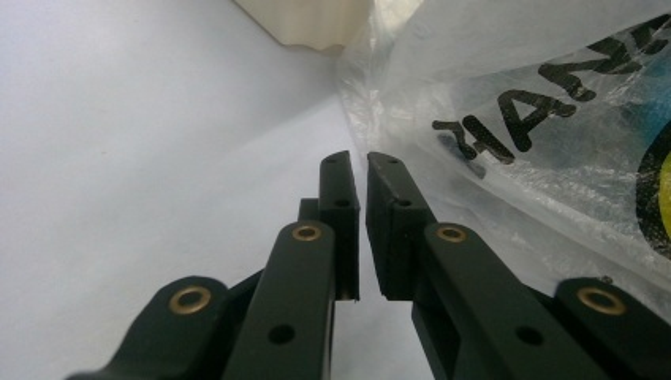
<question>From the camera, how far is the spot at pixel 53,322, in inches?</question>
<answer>Around 4.9 inches</answer>
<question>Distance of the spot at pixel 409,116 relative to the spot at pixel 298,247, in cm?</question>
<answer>Around 13.4 centimeters</answer>
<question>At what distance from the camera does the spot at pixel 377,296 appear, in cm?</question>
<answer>Around 14.3 centimeters</answer>
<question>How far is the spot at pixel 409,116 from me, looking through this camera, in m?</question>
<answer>Around 0.187 meters</answer>
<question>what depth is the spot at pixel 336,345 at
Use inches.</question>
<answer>Around 5.2 inches</answer>
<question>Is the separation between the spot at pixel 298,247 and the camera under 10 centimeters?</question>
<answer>Yep</answer>
